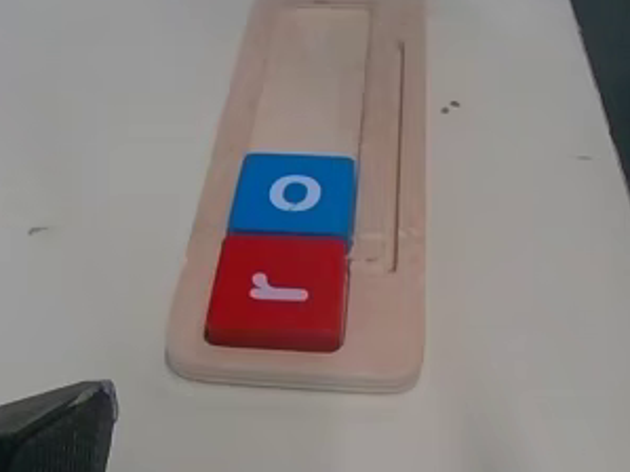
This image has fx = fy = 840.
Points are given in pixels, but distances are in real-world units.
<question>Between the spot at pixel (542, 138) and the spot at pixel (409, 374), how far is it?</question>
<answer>10.3 cm</answer>
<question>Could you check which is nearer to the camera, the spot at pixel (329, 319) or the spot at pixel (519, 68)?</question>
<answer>the spot at pixel (329, 319)</answer>
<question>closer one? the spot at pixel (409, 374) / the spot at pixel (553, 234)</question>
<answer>the spot at pixel (409, 374)</answer>
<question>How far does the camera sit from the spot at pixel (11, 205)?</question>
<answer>23.7 cm</answer>
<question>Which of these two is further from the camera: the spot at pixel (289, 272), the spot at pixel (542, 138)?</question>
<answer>the spot at pixel (542, 138)</answer>
